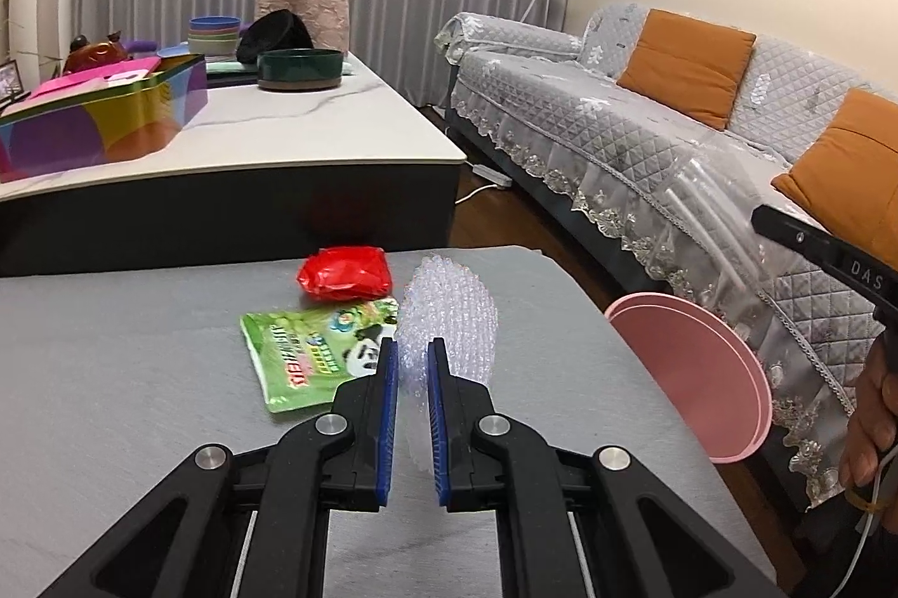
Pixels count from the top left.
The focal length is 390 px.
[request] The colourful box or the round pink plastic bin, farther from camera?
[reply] the round pink plastic bin
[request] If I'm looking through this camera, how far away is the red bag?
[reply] 0.306 metres
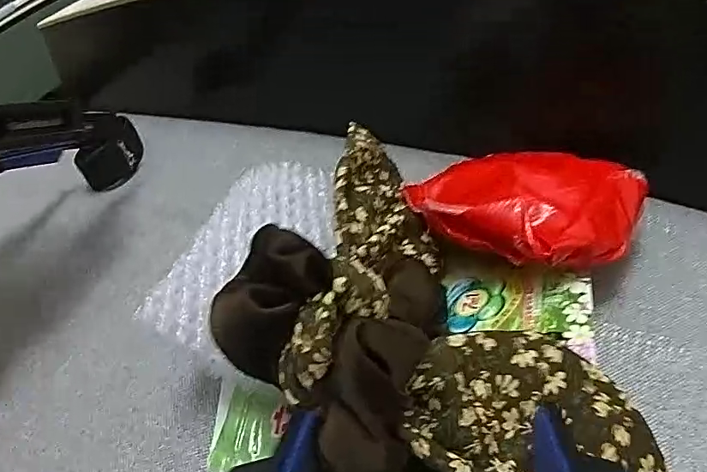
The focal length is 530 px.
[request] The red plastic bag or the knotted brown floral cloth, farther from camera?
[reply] the red plastic bag
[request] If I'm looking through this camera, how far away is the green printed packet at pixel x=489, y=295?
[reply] 0.171 metres
